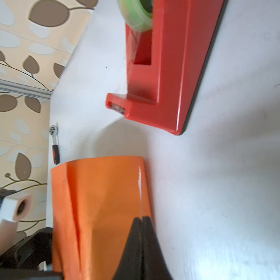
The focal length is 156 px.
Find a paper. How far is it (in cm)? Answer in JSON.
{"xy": [102, 206], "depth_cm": 15.0}
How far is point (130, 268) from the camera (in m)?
0.059
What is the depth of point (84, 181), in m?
0.155
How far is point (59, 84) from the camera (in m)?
0.619
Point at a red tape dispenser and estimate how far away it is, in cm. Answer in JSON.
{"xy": [162, 72], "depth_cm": 12.2}
